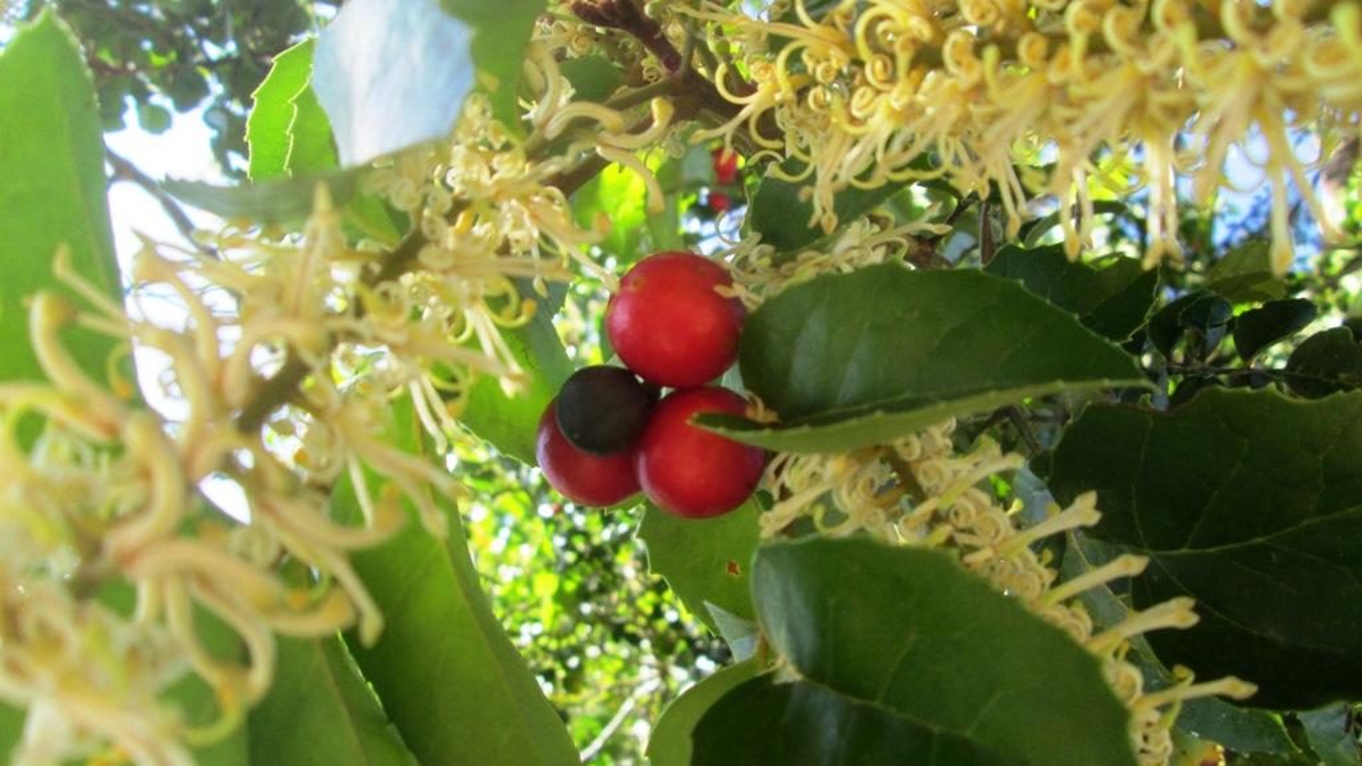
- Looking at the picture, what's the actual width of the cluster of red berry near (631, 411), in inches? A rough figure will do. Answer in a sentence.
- From the image, the width of the cluster of red berry near (631, 411) is estimated at 1 inch.
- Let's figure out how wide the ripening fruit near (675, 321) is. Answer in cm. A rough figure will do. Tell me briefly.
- Edge to edge, the ripening fruit near (675, 321) spans 2 centimeters.
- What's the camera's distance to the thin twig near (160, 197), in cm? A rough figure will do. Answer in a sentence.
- The distance from the camera to the thin twig near (160, 197) is 45 centimeters.
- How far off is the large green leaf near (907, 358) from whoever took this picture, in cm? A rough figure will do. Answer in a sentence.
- The z-distance from the camera to the large green leaf near (907, 358) is 22 centimeters.
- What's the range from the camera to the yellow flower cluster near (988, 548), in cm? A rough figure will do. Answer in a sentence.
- The estimated depth of the yellow flower cluster near (988, 548) from the camera is 22 centimeters.
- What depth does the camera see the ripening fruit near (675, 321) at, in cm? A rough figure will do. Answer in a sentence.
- The z-distance from the camera to the ripening fruit near (675, 321) is 24 centimeters.
